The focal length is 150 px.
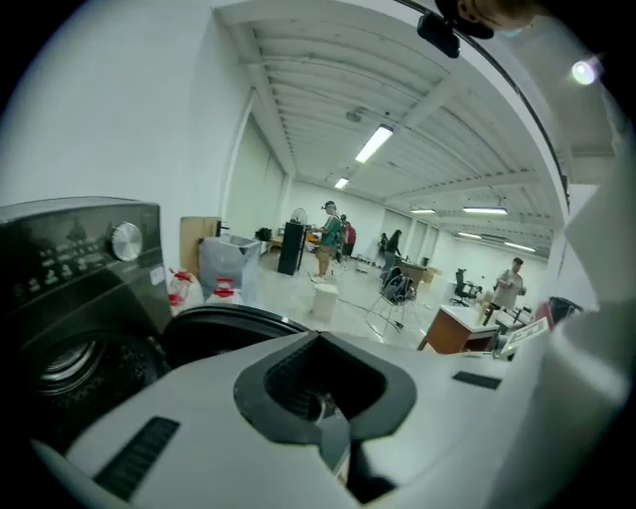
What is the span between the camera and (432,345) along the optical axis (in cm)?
102.4

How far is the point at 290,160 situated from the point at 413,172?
3.366 metres

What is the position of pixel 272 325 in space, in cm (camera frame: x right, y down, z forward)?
(-6.8, 11.0, 22.2)

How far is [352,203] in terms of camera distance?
520.0cm

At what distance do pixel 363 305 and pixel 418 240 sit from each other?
407.4 centimetres

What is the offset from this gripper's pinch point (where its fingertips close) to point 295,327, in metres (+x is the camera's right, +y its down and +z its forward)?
(-0.041, 0.065, 0.125)

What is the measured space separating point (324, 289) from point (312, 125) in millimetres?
2826

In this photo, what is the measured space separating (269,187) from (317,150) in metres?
1.548

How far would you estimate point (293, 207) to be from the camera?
535.2 cm

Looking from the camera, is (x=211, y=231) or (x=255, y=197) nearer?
(x=211, y=231)

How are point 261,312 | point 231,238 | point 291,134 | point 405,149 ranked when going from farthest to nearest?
1. point 291,134
2. point 405,149
3. point 231,238
4. point 261,312

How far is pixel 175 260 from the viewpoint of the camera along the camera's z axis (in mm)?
1003

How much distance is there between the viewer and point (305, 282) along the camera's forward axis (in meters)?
2.878

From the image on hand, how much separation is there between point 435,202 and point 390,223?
174.1cm

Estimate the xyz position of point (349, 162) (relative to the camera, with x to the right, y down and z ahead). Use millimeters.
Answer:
(878, -2437, 3475)

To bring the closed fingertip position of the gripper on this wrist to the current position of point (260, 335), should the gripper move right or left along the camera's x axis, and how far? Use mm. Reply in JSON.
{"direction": "left", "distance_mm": 91}

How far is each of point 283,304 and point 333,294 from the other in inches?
28.14

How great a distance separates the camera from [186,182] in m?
0.930

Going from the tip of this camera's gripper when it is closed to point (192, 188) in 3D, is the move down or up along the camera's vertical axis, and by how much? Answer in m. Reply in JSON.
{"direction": "up", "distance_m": 0.647}

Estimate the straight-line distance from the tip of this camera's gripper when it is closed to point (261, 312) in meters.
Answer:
0.162

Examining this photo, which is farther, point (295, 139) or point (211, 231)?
point (295, 139)

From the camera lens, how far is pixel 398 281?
169.2 cm

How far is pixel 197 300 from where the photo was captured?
0.711 meters

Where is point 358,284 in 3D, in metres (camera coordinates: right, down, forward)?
(1.011, 0.674, 3.438)

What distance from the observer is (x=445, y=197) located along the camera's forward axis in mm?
3220

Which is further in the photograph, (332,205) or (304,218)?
(304,218)

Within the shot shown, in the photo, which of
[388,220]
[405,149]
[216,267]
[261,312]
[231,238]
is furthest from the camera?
[388,220]
